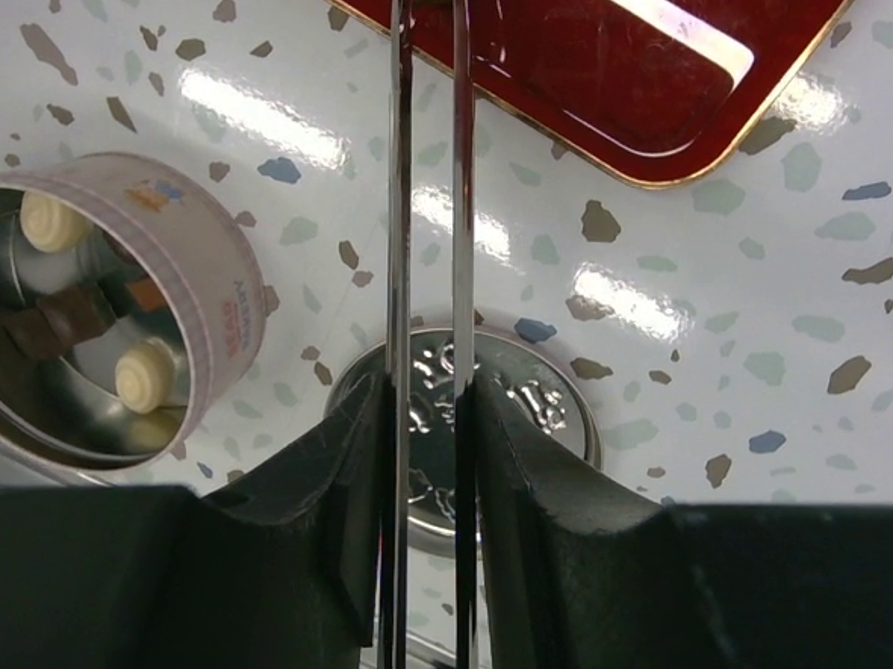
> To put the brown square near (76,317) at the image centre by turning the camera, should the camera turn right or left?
Left
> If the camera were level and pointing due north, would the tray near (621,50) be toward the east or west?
East
